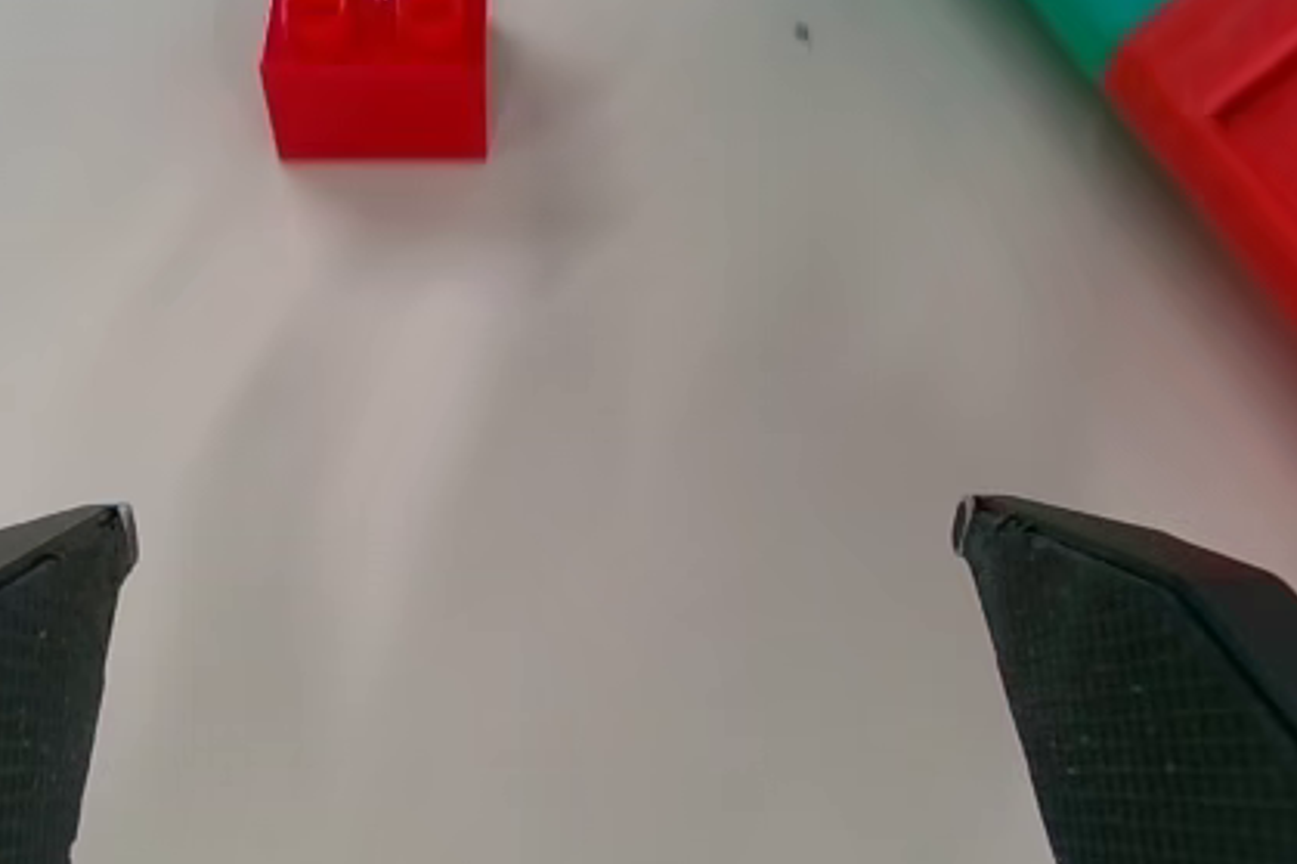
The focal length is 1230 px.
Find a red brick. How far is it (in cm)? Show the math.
Location: (379, 29)
Opposite edges: (267, 36), (486, 33)
Apparent size = sqrt((486 - 267)^2 + (36 - 33)^2) = 219 px
Actual size: about 3.3 cm
Distance from the camera = focal length * actual size / apparent size = 1230 * 3.3 / 219 = 18.5 cm
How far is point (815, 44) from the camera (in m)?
0.202
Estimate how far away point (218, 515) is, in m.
0.165
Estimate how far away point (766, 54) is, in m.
0.202
